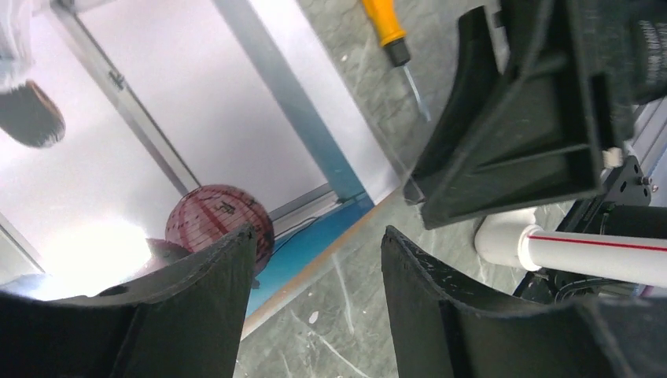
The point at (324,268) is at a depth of 22.1 cm.
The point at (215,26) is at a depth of 18.8 cm.
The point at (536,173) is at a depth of 16.0 cm.
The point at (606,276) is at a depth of 19.8 cm.
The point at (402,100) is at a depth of 25.0 cm.
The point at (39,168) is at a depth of 15.3 cm.
